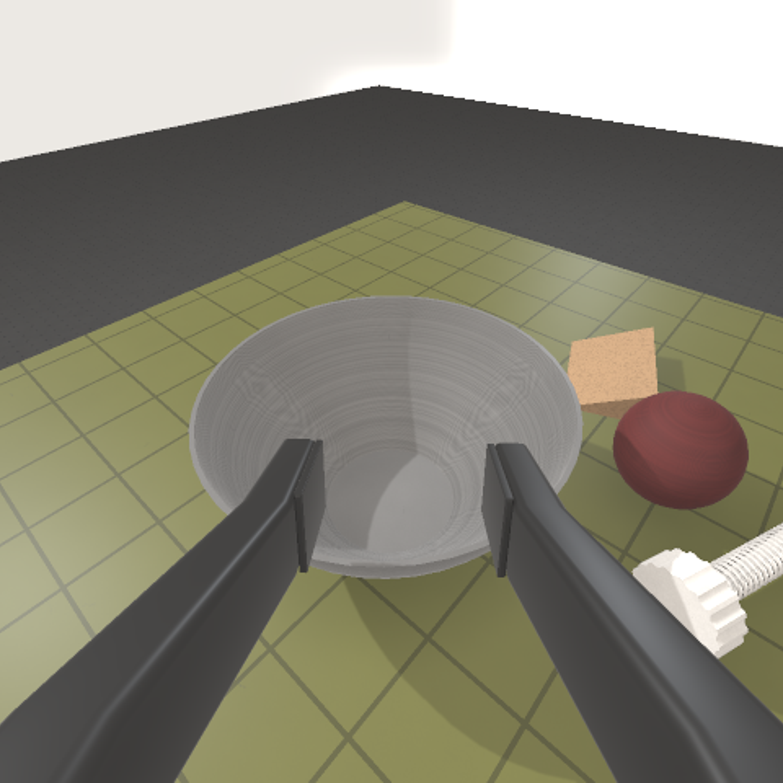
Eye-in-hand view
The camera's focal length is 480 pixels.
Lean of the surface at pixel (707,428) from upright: 67 deg
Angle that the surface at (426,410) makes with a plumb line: 38 deg
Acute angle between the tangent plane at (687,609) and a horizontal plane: 90 deg
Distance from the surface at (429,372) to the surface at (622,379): 124 mm
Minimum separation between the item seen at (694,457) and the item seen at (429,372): 45 mm
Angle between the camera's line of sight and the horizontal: 41 deg
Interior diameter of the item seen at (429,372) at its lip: 151 mm
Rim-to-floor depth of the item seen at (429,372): 71 mm
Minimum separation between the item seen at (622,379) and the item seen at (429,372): 76 mm
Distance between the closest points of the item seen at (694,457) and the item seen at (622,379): 19 mm
